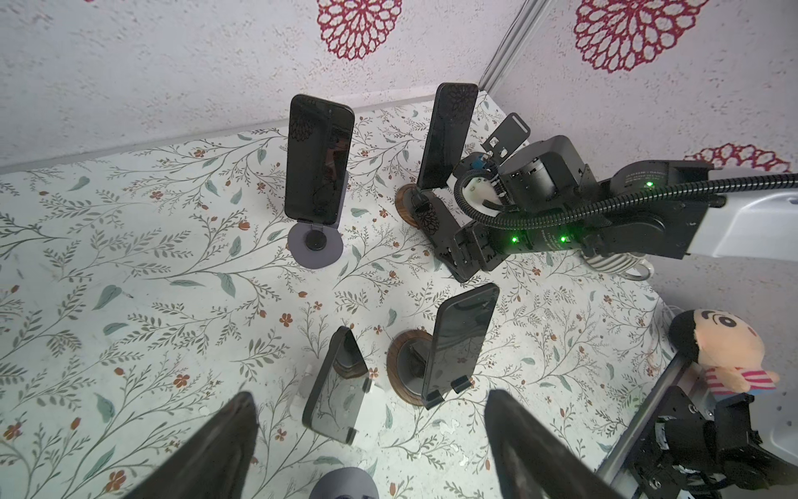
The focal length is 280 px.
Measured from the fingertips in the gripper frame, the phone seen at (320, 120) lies 2.3 inches to the left, 2.6 inches up and 11.0 inches forward.
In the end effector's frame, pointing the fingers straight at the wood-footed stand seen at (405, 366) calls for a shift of 1.8 inches to the right and 8.8 inches down.
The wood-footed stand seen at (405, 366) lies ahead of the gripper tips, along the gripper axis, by 8.4 inches.
